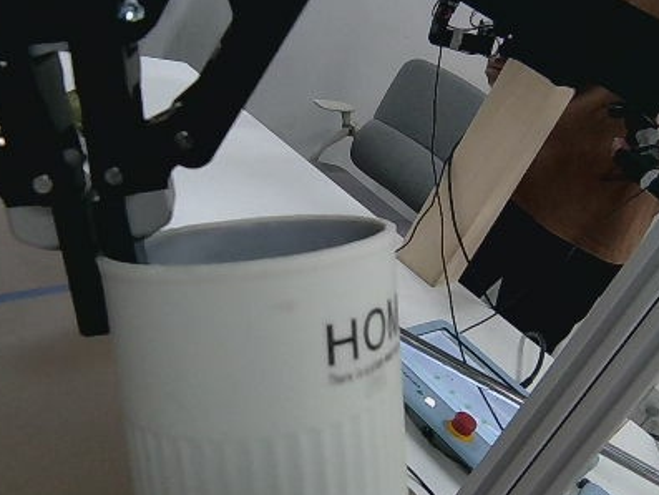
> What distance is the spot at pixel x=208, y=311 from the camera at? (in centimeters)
19.3 cm.
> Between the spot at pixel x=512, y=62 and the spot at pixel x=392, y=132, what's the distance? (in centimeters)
130.7 cm.
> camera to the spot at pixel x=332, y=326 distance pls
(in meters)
0.202 m.
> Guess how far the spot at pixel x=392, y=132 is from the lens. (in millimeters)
2514 mm.
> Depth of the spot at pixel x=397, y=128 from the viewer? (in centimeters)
252.8 cm.
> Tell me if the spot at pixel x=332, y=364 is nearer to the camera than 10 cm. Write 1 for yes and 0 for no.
0
